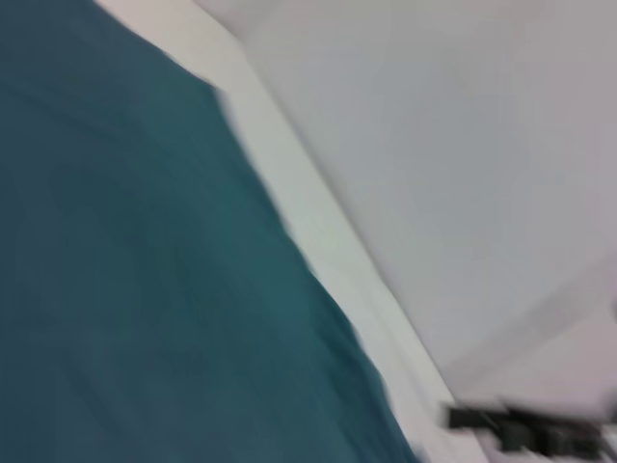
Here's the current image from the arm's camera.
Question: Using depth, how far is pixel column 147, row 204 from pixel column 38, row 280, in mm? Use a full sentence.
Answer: In the real scene, pixel column 147, row 204 and pixel column 38, row 280 are separated by 166 mm, point to point.

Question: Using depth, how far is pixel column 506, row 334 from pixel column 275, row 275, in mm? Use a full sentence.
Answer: In the real scene, pixel column 506, row 334 and pixel column 275, row 275 are separated by 408 mm, point to point.

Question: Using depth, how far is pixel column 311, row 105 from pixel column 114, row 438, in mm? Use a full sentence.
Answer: In the real scene, pixel column 311, row 105 and pixel column 114, row 438 are separated by 795 mm, point to point.

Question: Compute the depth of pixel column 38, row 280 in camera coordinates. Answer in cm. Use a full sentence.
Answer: Relative to the camera, pixel column 38, row 280 sits at a depth of 33.3 cm.

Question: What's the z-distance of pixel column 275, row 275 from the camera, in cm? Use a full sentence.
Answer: From the lens, pixel column 275, row 275 is about 59.0 cm away.

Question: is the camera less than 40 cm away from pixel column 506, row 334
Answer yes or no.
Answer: no

